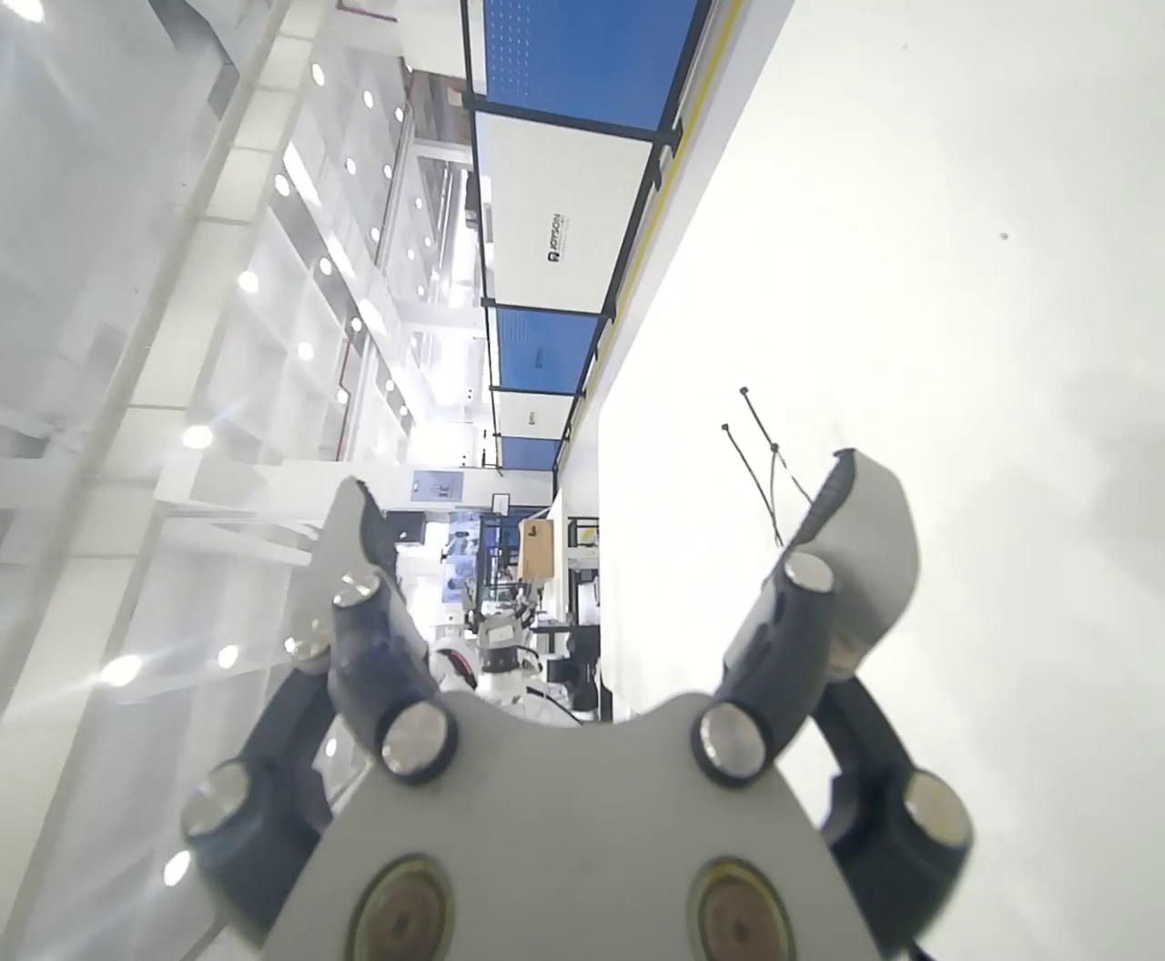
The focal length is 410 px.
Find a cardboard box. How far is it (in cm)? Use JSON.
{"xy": [535, 549], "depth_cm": 192.3}
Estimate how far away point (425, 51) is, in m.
5.907
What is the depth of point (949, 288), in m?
0.190
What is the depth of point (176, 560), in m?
3.978
